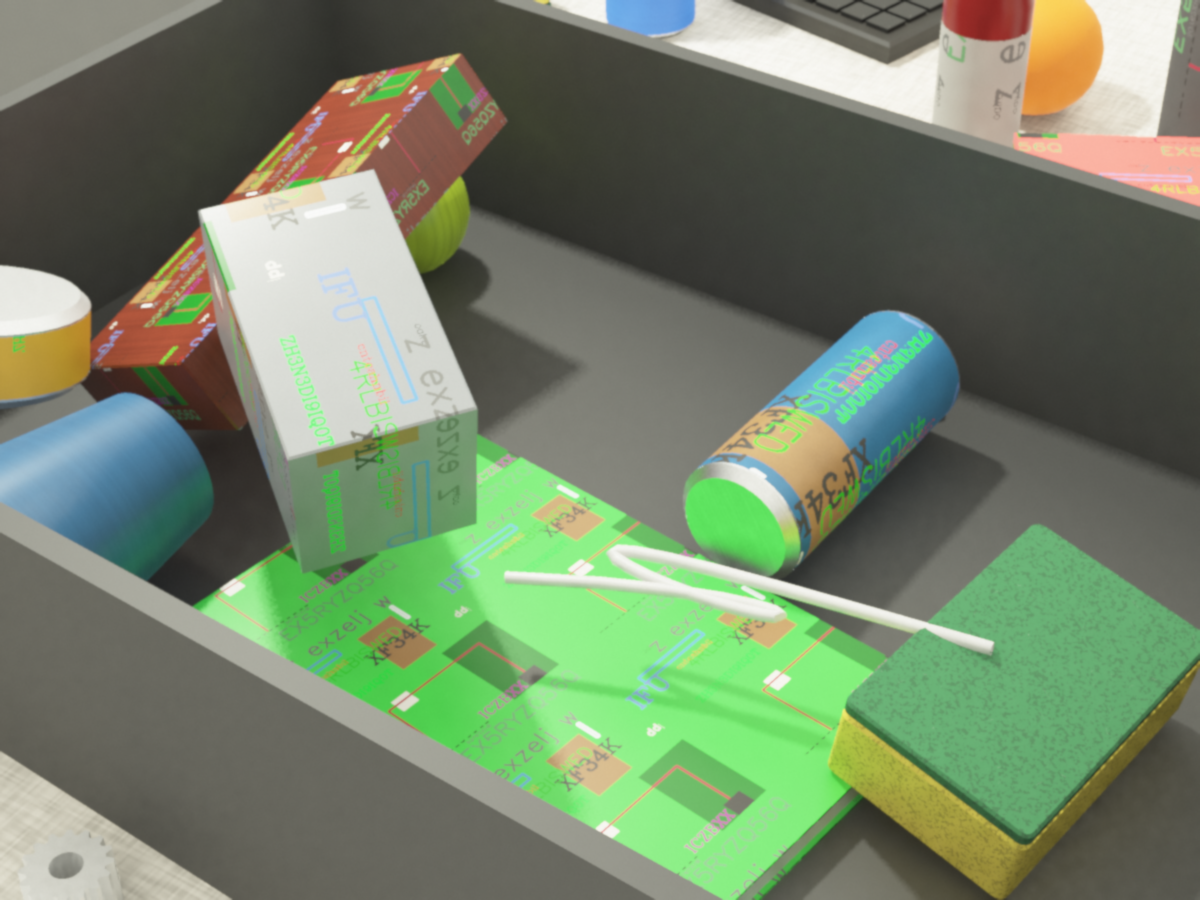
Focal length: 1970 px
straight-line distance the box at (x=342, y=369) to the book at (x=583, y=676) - 0.14 meters
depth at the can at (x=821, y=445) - 0.75 meters
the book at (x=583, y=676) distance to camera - 0.71 meters
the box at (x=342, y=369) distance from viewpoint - 0.66 meters
